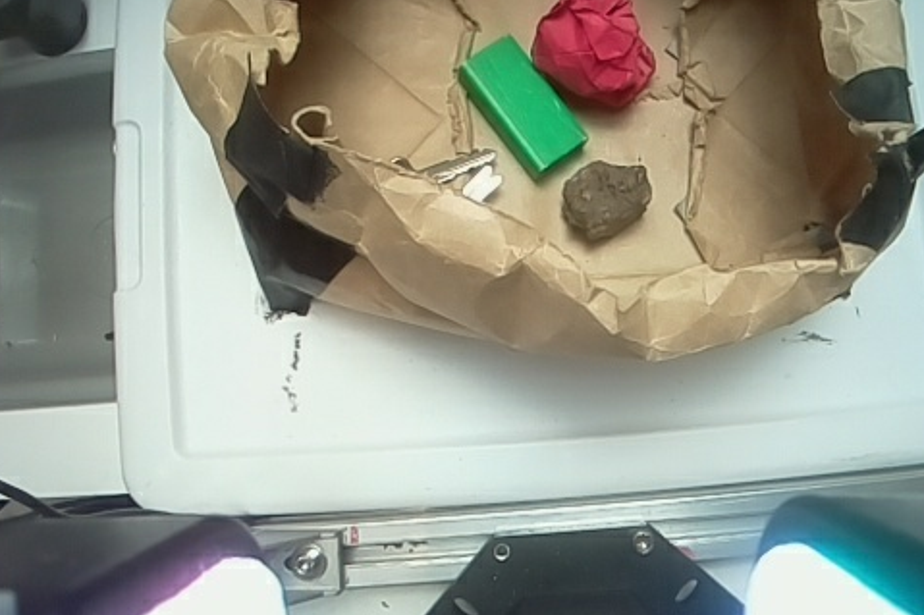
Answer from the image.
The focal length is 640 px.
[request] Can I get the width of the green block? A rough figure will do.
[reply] Around 3 centimetres, I'd say.
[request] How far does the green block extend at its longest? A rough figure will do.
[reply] close to 6 centimetres
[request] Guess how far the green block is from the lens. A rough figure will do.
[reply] It's 28 centimetres away.
